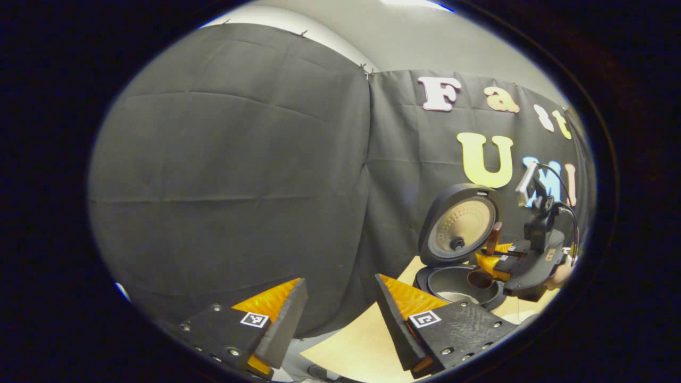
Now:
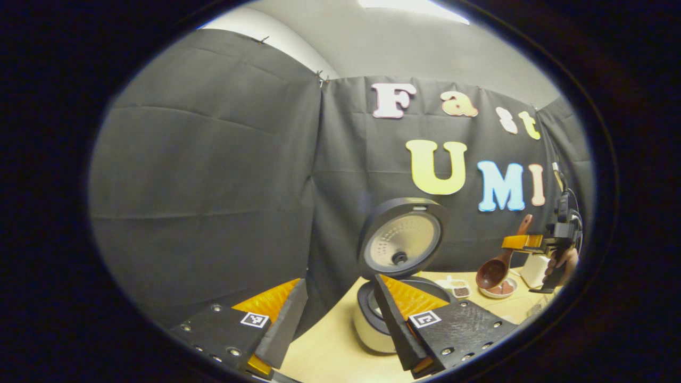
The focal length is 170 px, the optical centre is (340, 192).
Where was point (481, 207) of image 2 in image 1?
[525, 203]
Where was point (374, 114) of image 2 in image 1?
[424, 106]
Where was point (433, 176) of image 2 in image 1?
[483, 168]
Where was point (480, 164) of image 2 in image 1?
[524, 159]
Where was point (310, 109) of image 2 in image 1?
[361, 100]
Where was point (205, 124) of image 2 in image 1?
[263, 110]
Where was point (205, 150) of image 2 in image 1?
[264, 135]
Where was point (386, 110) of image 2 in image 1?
[435, 103]
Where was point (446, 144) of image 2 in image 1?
[494, 138]
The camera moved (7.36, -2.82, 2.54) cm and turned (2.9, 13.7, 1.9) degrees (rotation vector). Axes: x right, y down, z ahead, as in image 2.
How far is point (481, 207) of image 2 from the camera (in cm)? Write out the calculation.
Match in image 1: (525, 203)
Lens distortion: too large to triangulate
Depth ≈ 67.7 cm
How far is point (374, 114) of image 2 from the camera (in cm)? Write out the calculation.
Match in image 1: (424, 106)
Lens distortion: too large to triangulate
Depth ≈ 92.5 cm
